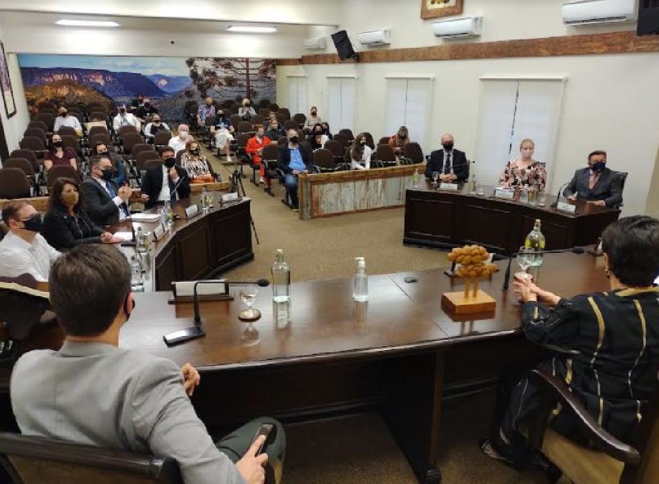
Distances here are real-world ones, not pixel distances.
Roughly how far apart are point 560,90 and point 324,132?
209 inches

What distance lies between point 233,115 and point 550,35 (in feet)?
28.4

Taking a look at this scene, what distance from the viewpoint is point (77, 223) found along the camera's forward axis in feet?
11.2

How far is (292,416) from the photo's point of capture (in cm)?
245

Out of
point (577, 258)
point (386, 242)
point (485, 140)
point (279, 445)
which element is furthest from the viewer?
point (485, 140)

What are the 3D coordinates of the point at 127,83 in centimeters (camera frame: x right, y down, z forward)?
(-622, -486, 1400)

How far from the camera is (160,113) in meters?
14.7

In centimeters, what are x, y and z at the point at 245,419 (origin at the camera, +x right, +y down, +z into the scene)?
(-43, 91, 234)

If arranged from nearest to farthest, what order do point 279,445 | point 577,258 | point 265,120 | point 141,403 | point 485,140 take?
1. point 141,403
2. point 279,445
3. point 577,258
4. point 485,140
5. point 265,120

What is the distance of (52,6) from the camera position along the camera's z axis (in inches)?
287

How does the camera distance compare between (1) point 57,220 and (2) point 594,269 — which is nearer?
(2) point 594,269

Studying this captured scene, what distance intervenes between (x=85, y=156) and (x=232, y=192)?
612cm

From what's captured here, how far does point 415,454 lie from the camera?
2.28 metres

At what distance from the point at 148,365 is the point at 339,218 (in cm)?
567

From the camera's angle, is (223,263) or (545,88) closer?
(223,263)

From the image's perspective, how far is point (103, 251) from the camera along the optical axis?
115 centimetres

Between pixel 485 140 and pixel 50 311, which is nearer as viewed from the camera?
pixel 50 311

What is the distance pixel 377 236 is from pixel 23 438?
517 centimetres

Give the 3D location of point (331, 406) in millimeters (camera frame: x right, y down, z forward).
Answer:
(14, 900, 2490)

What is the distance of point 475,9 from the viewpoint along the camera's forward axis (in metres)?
6.90

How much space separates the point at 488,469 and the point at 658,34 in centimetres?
451

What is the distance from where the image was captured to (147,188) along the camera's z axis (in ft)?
15.6

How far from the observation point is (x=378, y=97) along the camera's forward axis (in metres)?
9.70
